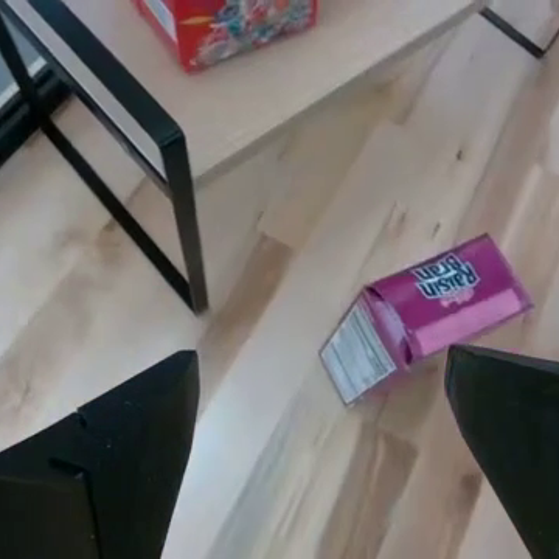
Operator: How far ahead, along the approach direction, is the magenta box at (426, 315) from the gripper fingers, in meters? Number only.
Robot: 0.109
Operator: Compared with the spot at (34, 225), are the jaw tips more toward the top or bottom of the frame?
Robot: bottom
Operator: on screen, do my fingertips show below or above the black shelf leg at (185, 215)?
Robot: below
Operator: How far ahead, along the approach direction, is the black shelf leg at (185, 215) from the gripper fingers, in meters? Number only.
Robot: 0.132
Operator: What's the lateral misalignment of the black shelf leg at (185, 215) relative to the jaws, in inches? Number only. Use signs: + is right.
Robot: -2.0
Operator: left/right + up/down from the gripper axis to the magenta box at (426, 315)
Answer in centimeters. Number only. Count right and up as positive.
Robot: 5.7, -3.5
